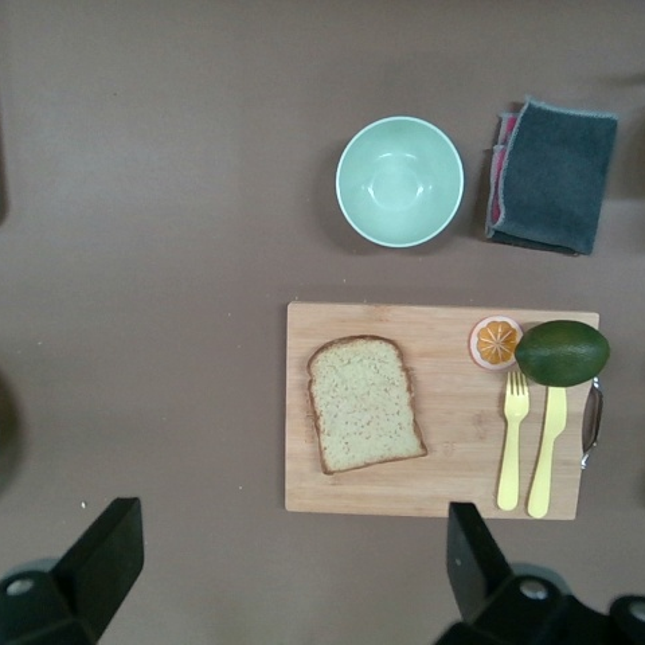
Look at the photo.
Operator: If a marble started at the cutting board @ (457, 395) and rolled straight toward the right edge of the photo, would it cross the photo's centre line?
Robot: no
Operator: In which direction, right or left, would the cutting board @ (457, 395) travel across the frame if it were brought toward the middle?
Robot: left
